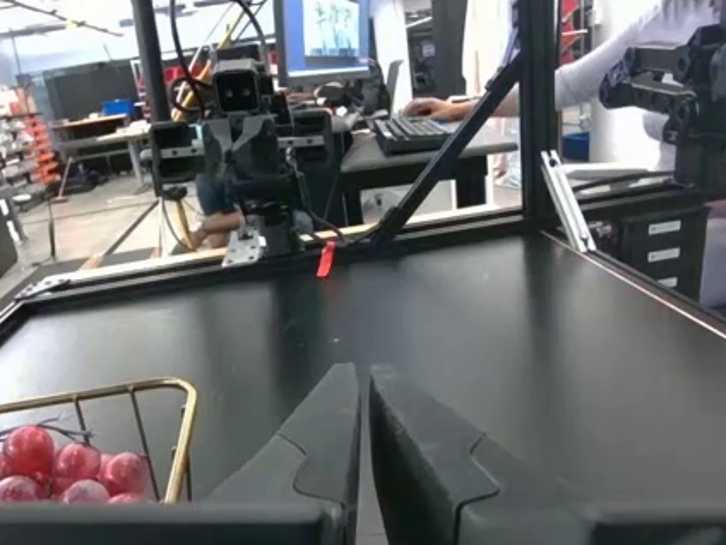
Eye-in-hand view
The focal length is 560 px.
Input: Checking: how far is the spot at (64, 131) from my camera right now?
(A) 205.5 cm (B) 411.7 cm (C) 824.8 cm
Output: B
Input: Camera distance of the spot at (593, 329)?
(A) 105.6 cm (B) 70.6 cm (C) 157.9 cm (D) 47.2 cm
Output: D
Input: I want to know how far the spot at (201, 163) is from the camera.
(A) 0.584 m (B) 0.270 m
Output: A
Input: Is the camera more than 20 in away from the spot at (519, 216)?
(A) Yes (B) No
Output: A
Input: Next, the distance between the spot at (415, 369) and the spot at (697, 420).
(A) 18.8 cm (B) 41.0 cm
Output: A
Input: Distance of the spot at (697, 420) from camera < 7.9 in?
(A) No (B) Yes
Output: A
